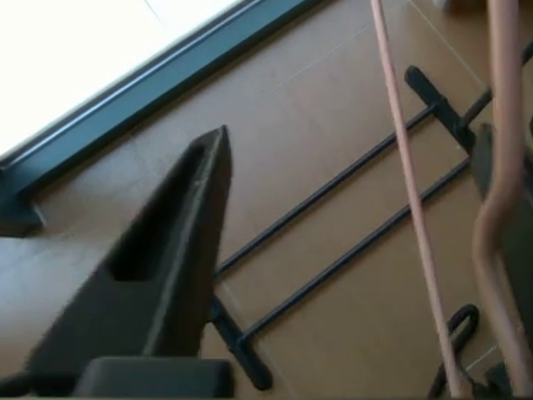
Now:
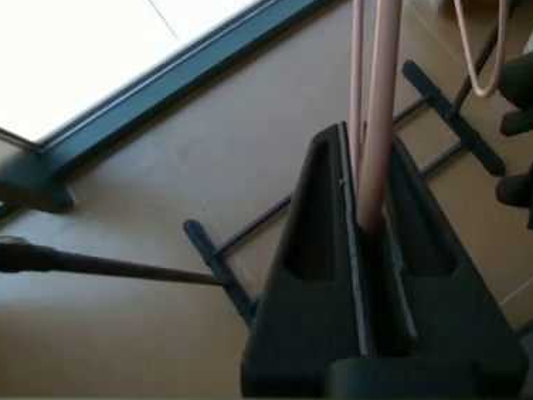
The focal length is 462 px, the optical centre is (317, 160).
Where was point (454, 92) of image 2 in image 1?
[466, 104]
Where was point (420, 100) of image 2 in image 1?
[426, 110]
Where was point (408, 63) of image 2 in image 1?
[412, 69]
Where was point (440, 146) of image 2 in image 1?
[448, 163]
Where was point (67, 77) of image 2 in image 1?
[31, 84]
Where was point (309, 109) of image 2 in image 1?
[303, 120]
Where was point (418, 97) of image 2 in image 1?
[424, 107]
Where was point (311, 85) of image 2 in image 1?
[305, 93]
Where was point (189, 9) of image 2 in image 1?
[168, 7]
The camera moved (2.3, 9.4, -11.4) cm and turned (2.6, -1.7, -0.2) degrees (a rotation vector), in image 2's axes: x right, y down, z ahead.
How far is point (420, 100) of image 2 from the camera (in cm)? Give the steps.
In image 1: (426, 110)
Lens distortion: small
Corrected for the turn = (426, 110) rotated by (-2.6, 1.7, 0.2) degrees = (440, 131)
Parallax in y = 131 - 100 = 31 px
Pixels from centre = 131 - 160 = -29 px
Depth = (focal length × move down - pixels from centre × move ahead) / parallax = (462 × 9.4 - (-29) × (-11.4)) / 31 = (4342.8 - 330.6) / 31 = 4012.2 / 31 = 129.4 cm
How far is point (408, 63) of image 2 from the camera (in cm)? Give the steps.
In image 1: (412, 69)
Lens distortion: small
Corrected for the turn = (412, 69) rotated by (-2.6, 1.7, 0.2) degrees = (426, 90)
Parallax in y = 90 - 63 = 27 px
Pixels from centre = 90 - 160 = -70 px
Depth = (focal length × move down - pixels from centre × move ahead) / parallax = (462 × 9.4 - (-70) × (-11.4)) / 27 = (4342.8 - 798) / 27 = 3544.8 / 27 = 131.3 cm
